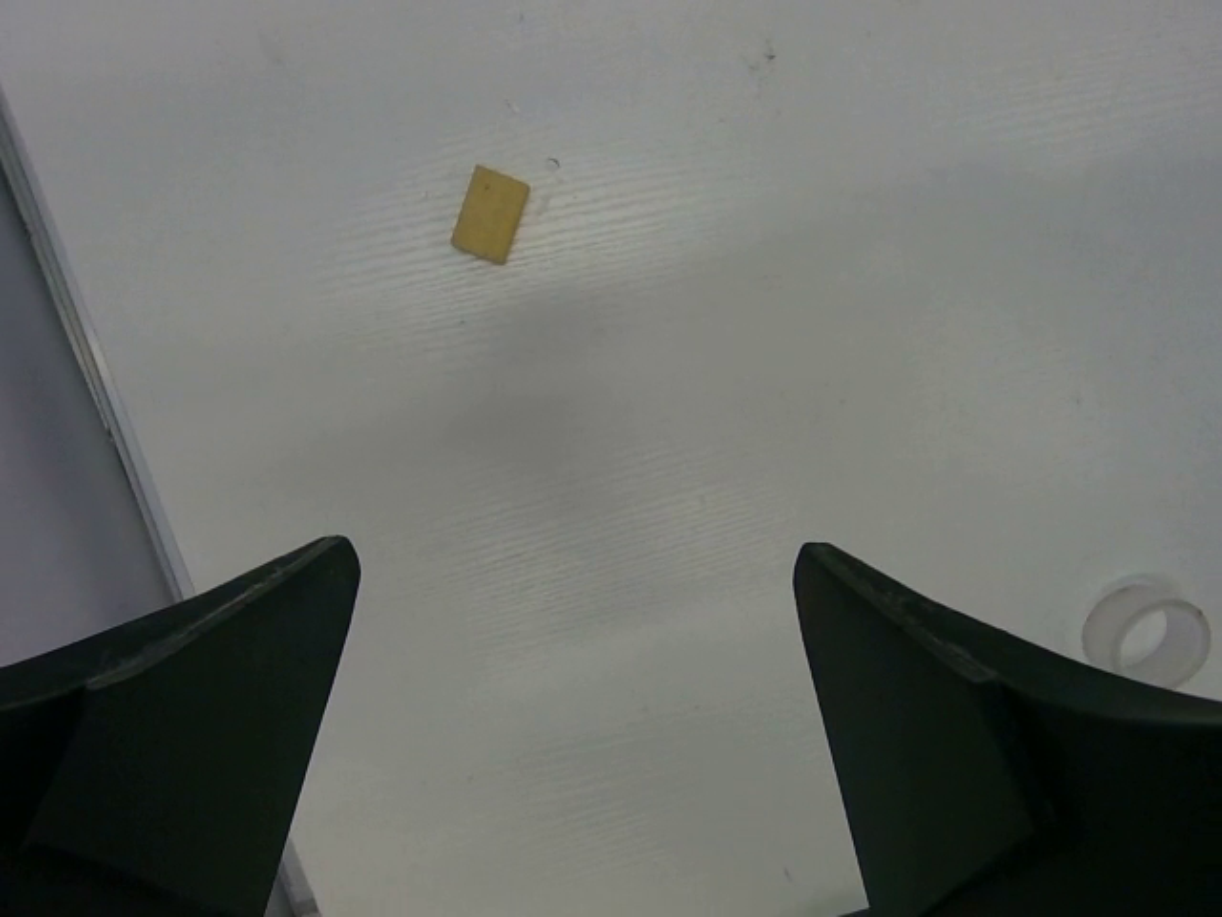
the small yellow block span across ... 23 mm
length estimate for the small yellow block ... 32 mm
